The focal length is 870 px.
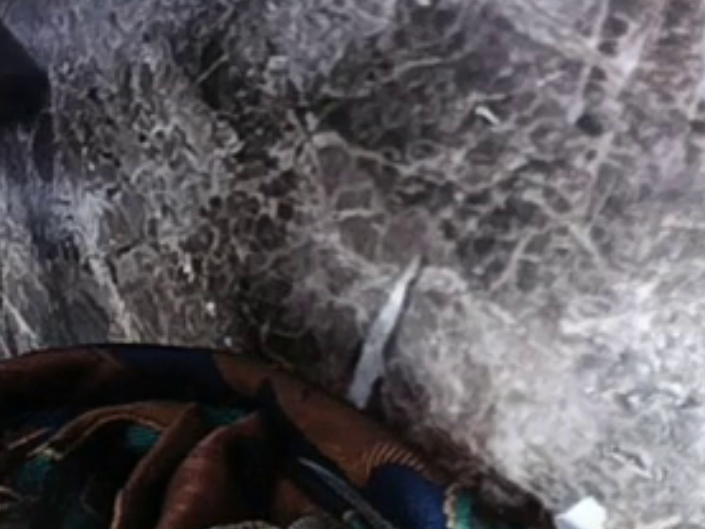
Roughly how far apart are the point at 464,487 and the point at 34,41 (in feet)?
0.501

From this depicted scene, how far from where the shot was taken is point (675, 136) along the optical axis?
6.2cm

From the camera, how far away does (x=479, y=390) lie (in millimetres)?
83

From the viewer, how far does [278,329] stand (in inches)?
4.40

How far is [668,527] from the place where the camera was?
6.6 cm

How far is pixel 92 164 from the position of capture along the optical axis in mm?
163

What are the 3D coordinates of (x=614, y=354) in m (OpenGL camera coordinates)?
(0.022, -0.008, -0.069)

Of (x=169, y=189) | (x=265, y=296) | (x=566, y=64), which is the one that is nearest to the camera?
(x=566, y=64)

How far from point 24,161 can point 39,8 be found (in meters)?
0.039

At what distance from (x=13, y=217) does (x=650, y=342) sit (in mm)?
185

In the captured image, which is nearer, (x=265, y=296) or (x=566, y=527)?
(x=566, y=527)

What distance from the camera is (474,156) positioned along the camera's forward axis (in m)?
0.080

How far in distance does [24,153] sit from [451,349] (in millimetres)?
153

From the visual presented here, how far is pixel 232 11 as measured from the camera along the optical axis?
11.3cm

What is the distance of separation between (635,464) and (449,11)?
4.4 cm

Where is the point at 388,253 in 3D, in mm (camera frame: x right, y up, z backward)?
(4, 1, -92)

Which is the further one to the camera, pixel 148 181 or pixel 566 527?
pixel 148 181

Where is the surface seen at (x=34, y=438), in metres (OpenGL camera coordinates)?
(-0.039, -0.022, -0.100)

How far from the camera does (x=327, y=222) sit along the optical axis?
101 millimetres

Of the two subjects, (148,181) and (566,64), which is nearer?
(566,64)

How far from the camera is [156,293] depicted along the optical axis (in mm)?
143

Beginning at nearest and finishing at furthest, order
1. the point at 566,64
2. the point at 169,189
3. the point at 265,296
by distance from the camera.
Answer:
1. the point at 566,64
2. the point at 265,296
3. the point at 169,189

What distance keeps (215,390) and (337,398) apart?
17mm
